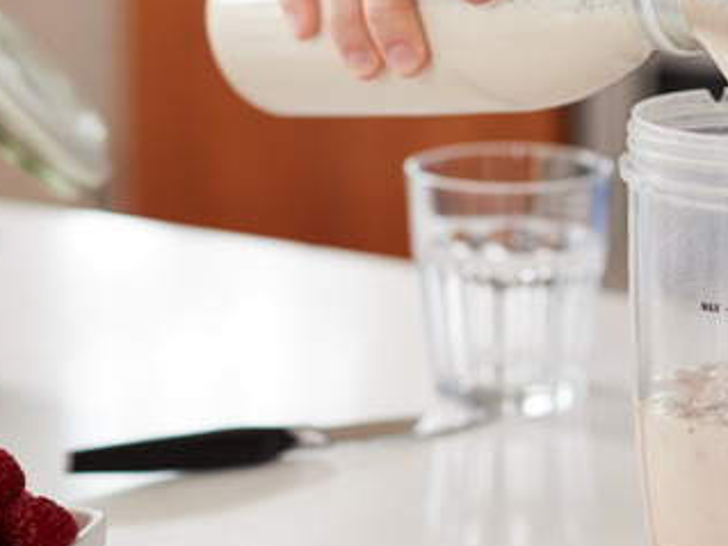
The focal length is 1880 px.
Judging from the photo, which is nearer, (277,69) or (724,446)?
(724,446)

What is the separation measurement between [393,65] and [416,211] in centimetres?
21

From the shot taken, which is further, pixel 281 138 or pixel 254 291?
pixel 281 138

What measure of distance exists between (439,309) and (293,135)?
2042mm

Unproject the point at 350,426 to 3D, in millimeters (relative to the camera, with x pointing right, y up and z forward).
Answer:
(-7, -83, 1021)

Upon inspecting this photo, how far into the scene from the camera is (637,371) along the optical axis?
0.80 m

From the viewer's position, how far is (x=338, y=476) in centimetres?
97

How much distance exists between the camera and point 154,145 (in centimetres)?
337

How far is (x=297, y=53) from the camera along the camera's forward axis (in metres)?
0.97

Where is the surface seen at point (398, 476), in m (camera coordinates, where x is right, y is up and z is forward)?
(0.02, -0.10, 0.97)

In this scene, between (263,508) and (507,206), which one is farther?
(507,206)

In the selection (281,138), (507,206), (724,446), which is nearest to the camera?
(724,446)

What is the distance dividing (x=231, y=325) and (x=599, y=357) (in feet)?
0.79

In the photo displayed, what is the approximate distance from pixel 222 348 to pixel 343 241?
1.95 metres

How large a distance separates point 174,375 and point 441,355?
164 millimetres

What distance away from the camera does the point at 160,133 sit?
11.0 feet

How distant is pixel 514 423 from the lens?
3.43 feet

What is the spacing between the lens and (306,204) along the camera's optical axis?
3.16 metres

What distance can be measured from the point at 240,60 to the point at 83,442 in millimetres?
223

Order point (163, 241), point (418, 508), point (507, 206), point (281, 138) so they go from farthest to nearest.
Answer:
point (281, 138) > point (163, 241) > point (507, 206) > point (418, 508)

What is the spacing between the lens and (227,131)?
128 inches

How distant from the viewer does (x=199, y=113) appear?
3.28 metres

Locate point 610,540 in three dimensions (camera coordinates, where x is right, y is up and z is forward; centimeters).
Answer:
(12, -13, 88)
